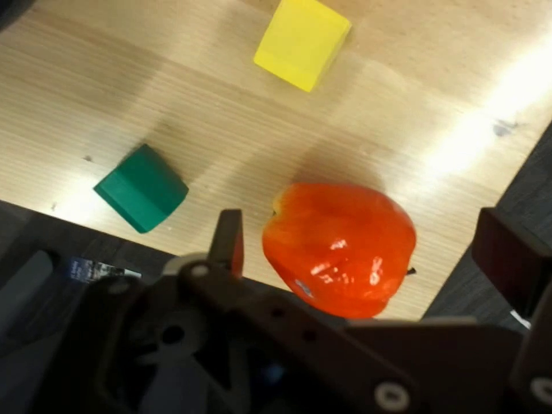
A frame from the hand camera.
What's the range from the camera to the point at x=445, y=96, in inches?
10.5 inches, roughly.
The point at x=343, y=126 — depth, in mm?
Maybe 275 millimetres.
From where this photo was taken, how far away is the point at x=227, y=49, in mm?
Estimated at 255 millimetres.
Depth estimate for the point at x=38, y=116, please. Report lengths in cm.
Depth: 27.6 centimetres.
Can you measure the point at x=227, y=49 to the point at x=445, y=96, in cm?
Close to 14.0 centimetres.
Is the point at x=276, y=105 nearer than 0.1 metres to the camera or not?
No
